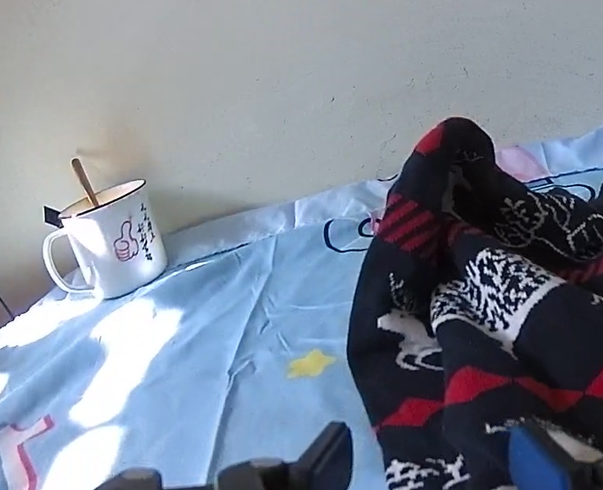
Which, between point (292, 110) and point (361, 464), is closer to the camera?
point (361, 464)

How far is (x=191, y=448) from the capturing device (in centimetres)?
28.7

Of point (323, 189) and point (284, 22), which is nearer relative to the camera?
point (284, 22)

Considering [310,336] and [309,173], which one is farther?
[309,173]

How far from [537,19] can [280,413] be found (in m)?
0.43

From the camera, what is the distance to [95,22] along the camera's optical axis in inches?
21.09

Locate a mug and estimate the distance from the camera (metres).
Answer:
[110,249], 0.515 metres

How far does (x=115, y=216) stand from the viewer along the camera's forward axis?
510 mm

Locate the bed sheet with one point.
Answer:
(176, 358)

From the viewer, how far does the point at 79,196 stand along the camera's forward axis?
610 mm

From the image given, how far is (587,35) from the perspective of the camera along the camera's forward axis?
1.622 ft

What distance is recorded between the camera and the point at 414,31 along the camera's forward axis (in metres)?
0.52

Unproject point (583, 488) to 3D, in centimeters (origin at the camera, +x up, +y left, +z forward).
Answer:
(-4.1, -4.6, 8.2)

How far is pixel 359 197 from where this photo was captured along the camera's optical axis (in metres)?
0.55

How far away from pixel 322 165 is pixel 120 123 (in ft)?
0.71

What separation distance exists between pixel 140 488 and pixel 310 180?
0.51 metres

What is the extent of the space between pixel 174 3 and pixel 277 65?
123 mm

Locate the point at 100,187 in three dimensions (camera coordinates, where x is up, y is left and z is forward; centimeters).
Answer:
(6.5, 22.1, 60.4)

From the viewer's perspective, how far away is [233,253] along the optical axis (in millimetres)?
494
